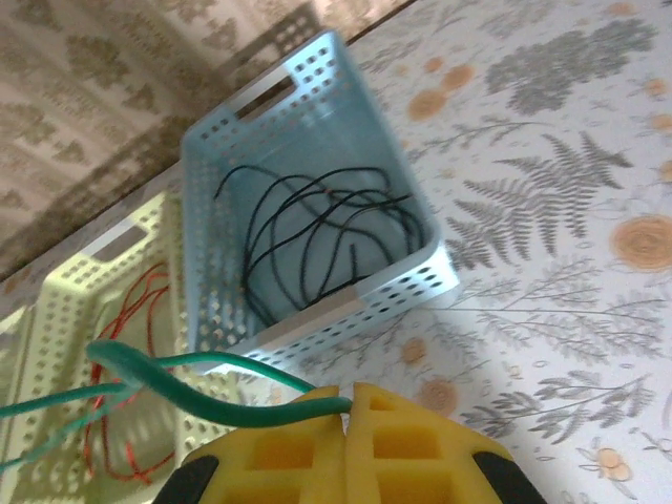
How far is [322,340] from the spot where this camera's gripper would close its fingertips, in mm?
238

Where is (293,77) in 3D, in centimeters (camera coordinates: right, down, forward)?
(-4.9, -18.6, 43.5)

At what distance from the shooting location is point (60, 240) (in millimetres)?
706

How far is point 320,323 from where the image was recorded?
271mm

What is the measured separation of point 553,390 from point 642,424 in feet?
0.152

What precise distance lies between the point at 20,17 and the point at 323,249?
0.419 meters

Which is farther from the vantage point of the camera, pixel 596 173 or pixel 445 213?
pixel 445 213

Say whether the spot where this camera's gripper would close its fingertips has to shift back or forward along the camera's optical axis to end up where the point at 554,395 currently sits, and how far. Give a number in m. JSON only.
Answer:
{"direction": "forward", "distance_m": 0.164}

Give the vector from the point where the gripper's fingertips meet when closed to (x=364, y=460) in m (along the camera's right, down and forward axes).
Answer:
(0.003, -0.004, -0.031)

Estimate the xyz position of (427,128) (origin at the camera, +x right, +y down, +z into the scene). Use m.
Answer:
(0.087, -0.121, 0.402)

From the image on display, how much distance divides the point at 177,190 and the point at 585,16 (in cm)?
51.4

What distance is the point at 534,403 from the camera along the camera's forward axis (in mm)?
260

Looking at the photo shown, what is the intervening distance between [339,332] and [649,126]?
27.8cm

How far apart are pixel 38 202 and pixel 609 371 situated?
76.0cm

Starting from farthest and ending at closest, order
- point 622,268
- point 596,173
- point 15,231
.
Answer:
point 15,231 → point 596,173 → point 622,268

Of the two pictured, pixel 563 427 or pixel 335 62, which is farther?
pixel 335 62

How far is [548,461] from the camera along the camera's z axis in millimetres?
244

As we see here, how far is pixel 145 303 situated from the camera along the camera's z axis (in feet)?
1.620

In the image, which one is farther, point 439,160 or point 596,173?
point 439,160

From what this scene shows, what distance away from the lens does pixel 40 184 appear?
610 mm

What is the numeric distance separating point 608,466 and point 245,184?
0.428 metres

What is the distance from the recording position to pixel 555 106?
0.344 m

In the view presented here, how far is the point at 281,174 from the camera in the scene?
47.2cm

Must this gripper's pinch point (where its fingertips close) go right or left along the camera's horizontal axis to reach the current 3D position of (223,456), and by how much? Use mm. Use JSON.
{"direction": "left", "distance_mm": 19}

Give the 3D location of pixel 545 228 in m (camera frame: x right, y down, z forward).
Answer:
(0.154, -0.017, 0.305)

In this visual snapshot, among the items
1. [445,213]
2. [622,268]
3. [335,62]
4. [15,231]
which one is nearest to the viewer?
[622,268]

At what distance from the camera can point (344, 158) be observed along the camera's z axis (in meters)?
0.434
